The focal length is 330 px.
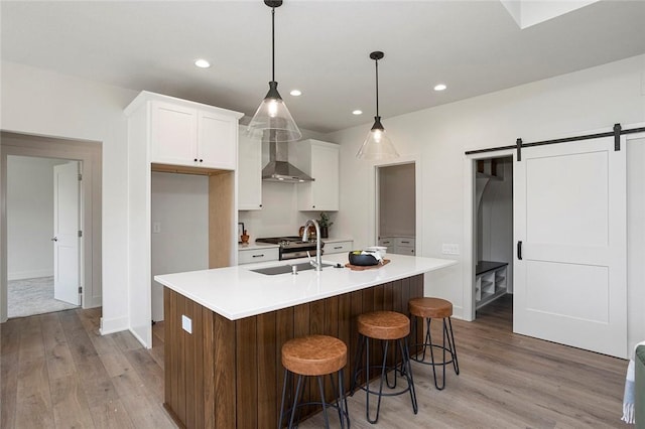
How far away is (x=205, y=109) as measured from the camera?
3.59 metres

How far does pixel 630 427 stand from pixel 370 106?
12.4ft

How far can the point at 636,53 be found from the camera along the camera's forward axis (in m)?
2.93

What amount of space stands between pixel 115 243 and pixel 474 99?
4.44 meters

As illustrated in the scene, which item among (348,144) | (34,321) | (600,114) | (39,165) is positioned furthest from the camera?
(39,165)

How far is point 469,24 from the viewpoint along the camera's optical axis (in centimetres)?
245

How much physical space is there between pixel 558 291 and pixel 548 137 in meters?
1.59

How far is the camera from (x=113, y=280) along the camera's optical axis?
12.1 ft

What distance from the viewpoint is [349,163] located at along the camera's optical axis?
544 centimetres

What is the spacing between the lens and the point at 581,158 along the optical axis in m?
3.25

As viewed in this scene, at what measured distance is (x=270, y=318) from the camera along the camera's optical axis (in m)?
1.97

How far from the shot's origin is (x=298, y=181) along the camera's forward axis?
16.9ft

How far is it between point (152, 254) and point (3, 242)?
163 centimetres

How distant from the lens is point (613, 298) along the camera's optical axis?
10.2ft

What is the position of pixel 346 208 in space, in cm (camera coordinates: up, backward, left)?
(9, -551, -39)

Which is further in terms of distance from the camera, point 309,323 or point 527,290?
point 527,290

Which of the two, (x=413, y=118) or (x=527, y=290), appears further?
(x=413, y=118)

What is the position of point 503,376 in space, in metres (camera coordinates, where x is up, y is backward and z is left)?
(-1.32, -2.71, -1.47)

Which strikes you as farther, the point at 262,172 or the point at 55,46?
the point at 262,172

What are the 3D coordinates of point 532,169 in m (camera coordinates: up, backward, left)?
(0.48, -3.56, -2.24)

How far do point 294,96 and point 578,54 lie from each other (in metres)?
2.78

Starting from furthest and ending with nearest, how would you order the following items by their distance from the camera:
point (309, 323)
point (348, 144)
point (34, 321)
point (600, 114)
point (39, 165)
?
1. point (39, 165)
2. point (348, 144)
3. point (34, 321)
4. point (600, 114)
5. point (309, 323)

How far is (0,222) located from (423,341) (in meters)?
4.81
